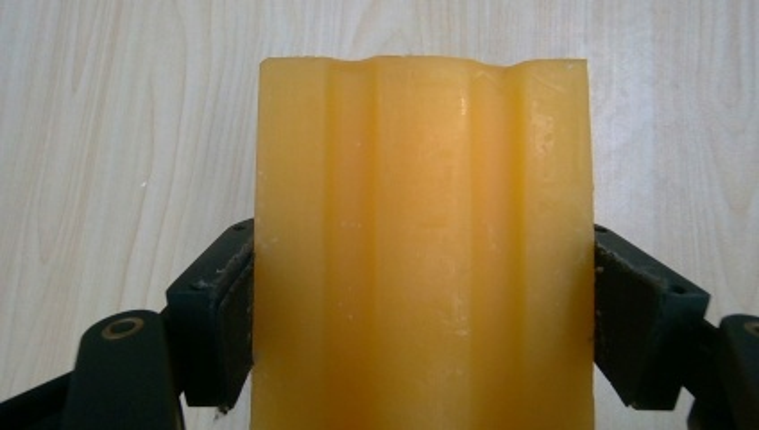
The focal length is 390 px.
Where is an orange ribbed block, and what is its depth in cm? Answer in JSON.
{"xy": [421, 242], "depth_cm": 7.4}
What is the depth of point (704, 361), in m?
0.06
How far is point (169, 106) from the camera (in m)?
0.22
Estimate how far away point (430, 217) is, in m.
0.07
